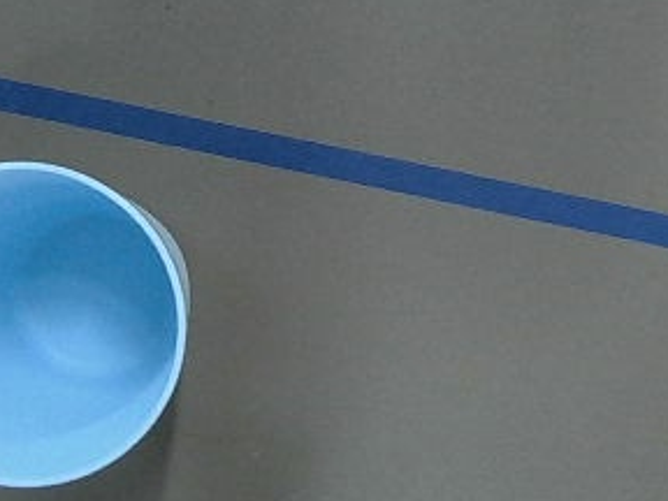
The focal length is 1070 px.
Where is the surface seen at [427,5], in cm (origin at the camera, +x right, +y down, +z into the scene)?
(2.9, -7.6, 32.7)

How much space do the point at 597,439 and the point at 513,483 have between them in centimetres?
2.9

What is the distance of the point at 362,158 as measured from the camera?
1.085 feet

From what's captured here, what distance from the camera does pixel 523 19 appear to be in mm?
327

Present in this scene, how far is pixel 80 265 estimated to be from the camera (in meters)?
0.33

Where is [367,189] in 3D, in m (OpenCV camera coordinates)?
(0.010, -0.019, 0.331)

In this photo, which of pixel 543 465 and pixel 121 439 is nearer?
pixel 121 439

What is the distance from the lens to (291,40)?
1.075ft

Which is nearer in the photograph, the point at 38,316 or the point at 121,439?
the point at 121,439

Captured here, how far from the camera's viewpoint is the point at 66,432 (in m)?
0.29

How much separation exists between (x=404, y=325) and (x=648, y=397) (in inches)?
3.09

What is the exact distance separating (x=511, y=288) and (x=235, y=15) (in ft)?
0.40

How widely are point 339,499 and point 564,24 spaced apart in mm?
163

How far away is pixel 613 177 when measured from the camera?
13.04 inches

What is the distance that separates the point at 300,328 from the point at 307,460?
41 mm

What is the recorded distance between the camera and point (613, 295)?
33.4 centimetres

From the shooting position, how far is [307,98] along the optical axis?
32.9cm

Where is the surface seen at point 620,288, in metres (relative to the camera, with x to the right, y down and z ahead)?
(0.088, 0.012, 0.334)

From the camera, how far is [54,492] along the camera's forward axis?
1.111 ft

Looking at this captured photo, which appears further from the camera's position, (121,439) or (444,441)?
(444,441)

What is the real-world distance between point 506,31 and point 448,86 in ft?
0.08
